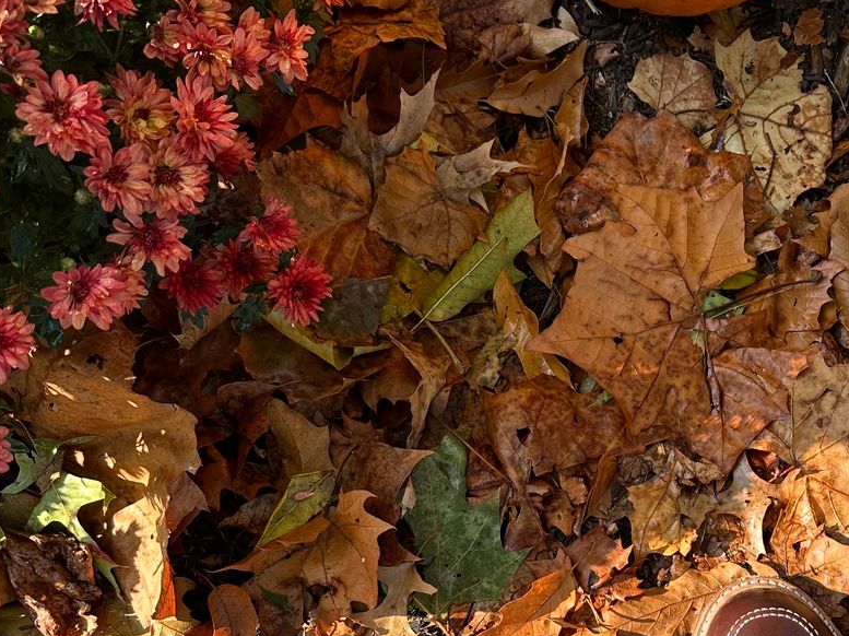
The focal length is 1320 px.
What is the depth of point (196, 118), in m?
0.500
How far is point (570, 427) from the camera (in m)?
0.648
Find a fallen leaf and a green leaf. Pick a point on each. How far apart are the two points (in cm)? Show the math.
Fallen leaf: at (651, 305), depth ≈ 65.0 cm
Green leaf: at (457, 530), depth ≈ 64.0 cm
Gap across the image ≈ 14.6 cm
Depth gap = 65.0 - 64.0 = 1.0 cm
Straight-line distance = sqrt(gap across the image^2 + depth gap^2) = sqrt(14.6^2 + 1.0^2) = 14.6 cm
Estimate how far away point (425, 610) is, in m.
0.640
